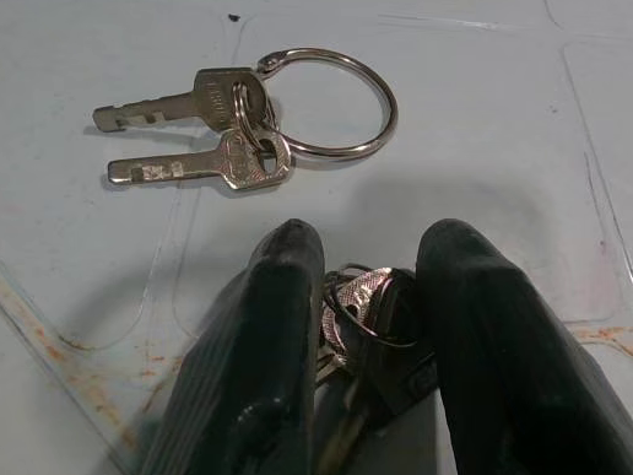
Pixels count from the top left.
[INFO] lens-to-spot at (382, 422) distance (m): 0.092
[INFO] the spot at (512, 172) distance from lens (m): 0.130
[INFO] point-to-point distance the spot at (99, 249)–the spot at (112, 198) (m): 0.013
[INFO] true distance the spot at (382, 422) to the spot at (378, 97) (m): 0.087
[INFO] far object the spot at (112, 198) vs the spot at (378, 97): spot at (378, 97)
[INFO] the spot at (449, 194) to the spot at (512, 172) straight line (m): 0.021
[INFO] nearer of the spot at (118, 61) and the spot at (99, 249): spot at (99, 249)
